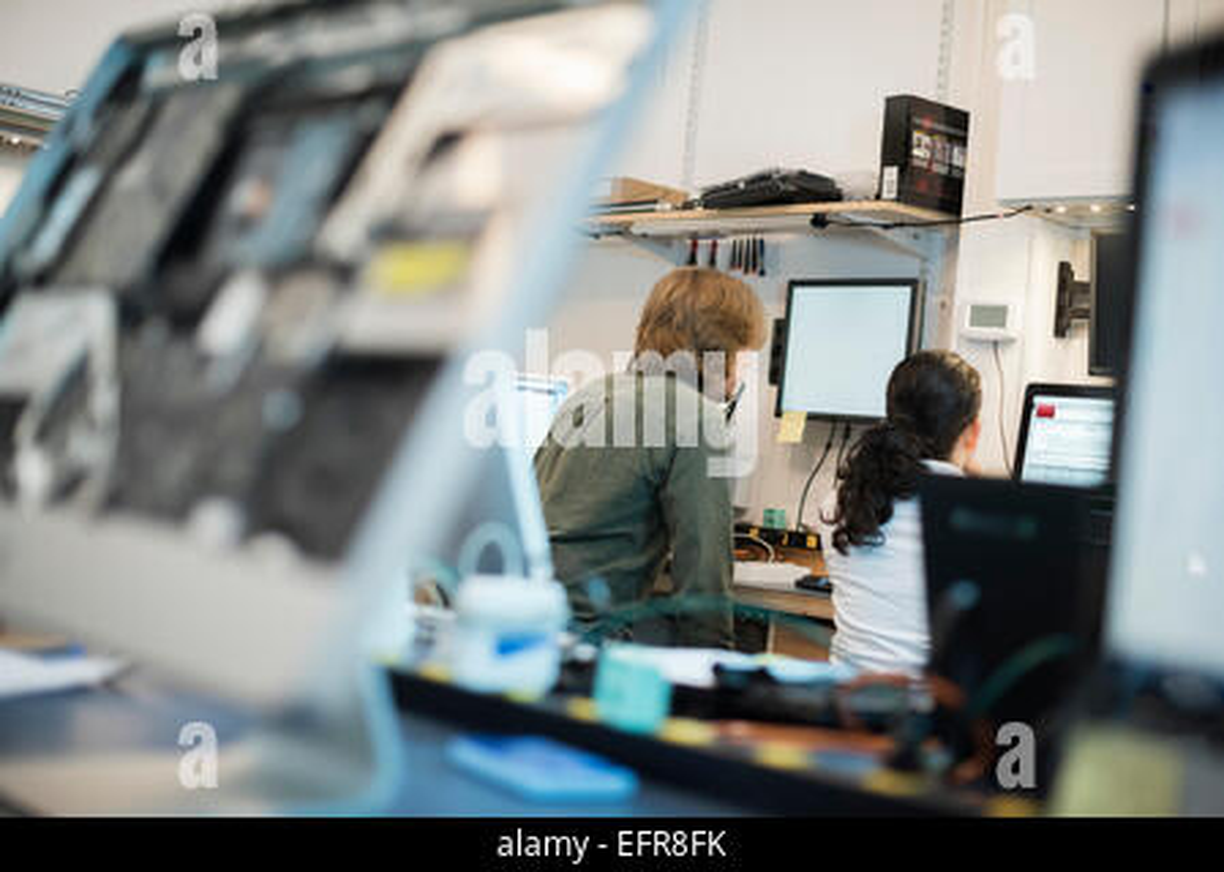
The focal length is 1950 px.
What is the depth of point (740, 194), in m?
5.476
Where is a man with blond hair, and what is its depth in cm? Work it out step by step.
Position in the image: (655, 467)
Endpoints: (617, 636), (696, 271)
Size in pixels = sqrt((696 - 617)^2 + (636 - 271)^2) = 373 px
Real size ≈ 73.8 cm
Distance = focal length * real size / size in pixels = 1950 * 73.8 / 373 = 385.8 cm
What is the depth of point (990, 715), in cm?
228.8
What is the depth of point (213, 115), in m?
2.238
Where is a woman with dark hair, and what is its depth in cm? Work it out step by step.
Position in the image: (892, 513)
Endpoints: (857, 668), (936, 352)
Size in pixels = sqrt((936 - 857)^2 + (668 - 352)^2) = 326 px
Real size ≈ 66.2 cm
Distance = focal length * real size / size in pixels = 1950 * 66.2 / 326 = 396.0 cm
